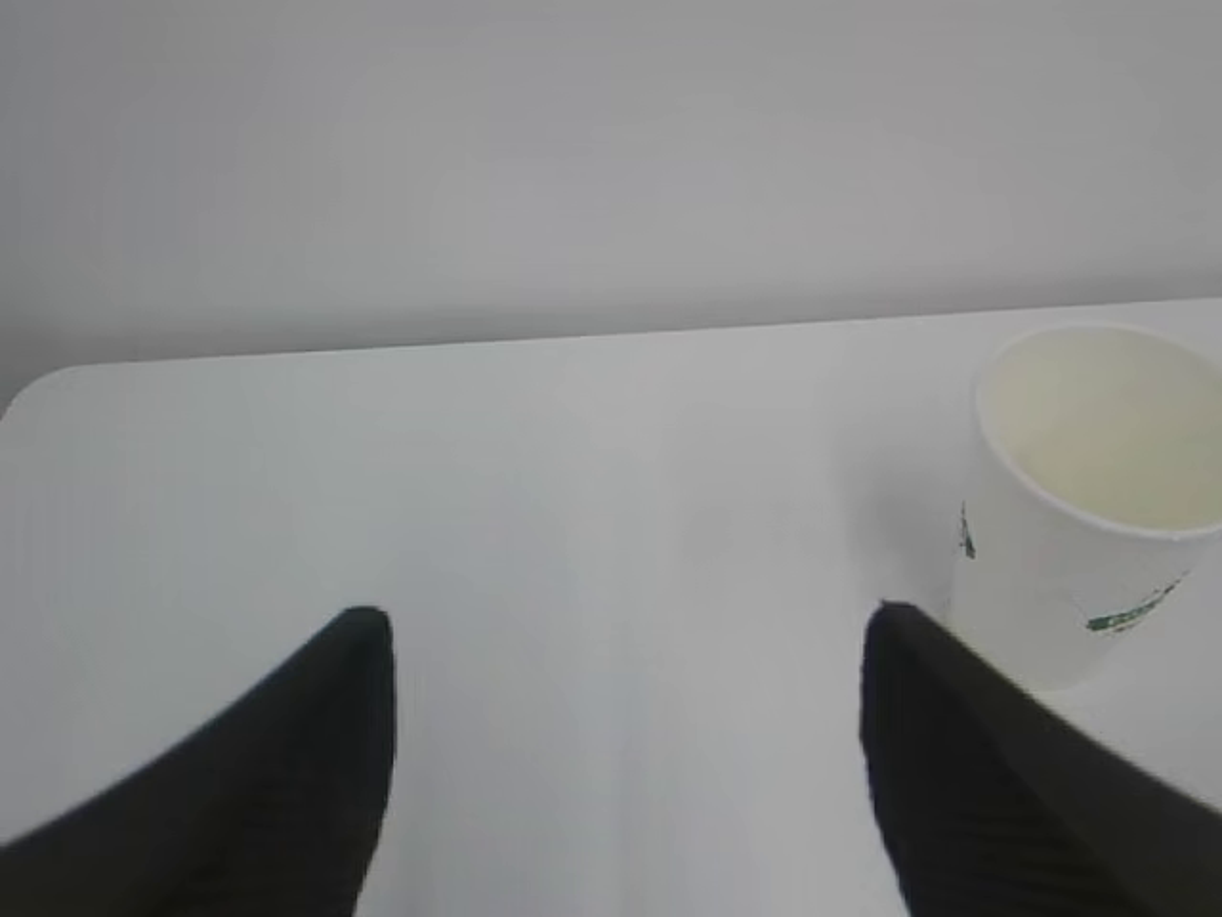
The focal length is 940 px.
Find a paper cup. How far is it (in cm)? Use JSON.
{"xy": [1110, 530], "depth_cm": 25.7}
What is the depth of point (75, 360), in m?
0.542
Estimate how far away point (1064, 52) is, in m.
0.409
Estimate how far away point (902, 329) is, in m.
0.487
